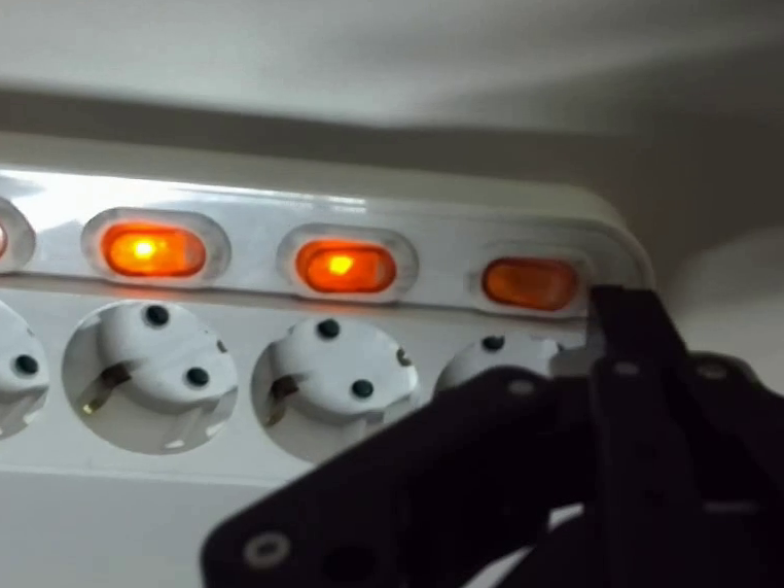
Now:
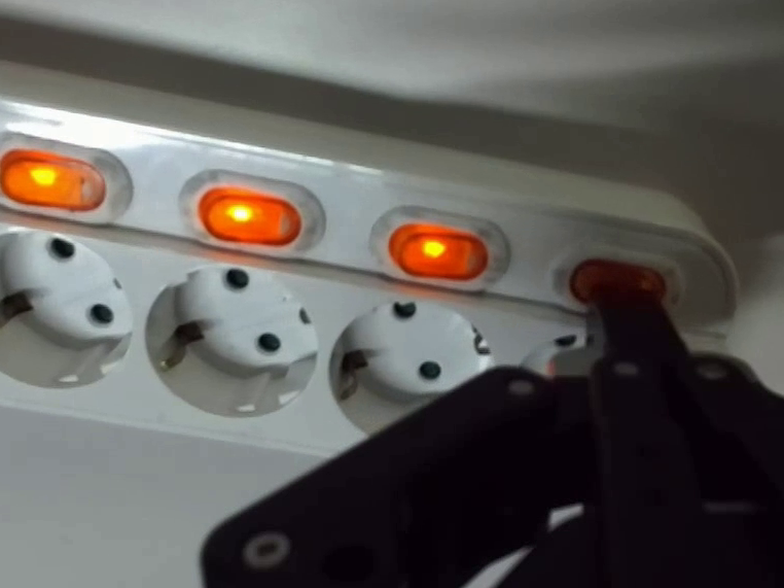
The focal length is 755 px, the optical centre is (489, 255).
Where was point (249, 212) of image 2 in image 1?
[152, 246]
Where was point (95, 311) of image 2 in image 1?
[19, 362]
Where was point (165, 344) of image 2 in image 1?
[88, 388]
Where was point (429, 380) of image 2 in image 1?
[362, 399]
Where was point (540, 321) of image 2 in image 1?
[457, 326]
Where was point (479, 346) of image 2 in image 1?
[402, 358]
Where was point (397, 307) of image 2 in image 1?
[320, 327]
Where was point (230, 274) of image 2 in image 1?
[150, 311]
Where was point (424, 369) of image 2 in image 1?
[356, 388]
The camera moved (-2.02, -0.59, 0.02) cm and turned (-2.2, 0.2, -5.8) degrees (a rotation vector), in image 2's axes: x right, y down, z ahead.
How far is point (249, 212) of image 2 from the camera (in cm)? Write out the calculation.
In image 1: (152, 246)
Lens distortion: small
With the camera's turn undone = (152, 246) rotated by (2.2, -0.2, 5.8) degrees = (152, 183)
Parallax in x = 152 - 249 = -97 px
Pixels from centre = 152 - 489 = -337 px
Depth = (focal length × move right - pixels from centre × move ahead) / parallax = (755 × (-2.02) - (-337) × 0.02) / (-97) = (-1525.1 - (-6.74)) / (-97) = -1518.36 / (-97) = 15.7 cm
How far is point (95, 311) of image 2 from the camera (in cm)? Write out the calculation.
In image 1: (19, 362)
Lens distortion: small
With the camera's turn undone = (19, 362) rotated by (2.2, -0.2, 5.8) degrees = (10, 285)
Parallax in x = 10 - 95 = -85 px
Pixels from centre = 10 - 489 = -479 px
Depth = (focal length × move right - pixels from centre × move ahead) / parallax = (755 × (-2.02) - (-479) × 0.02) / (-85) = (-1525.1 - (-9.58)) / (-85) = -1515.52 / (-85) = 17.8 cm
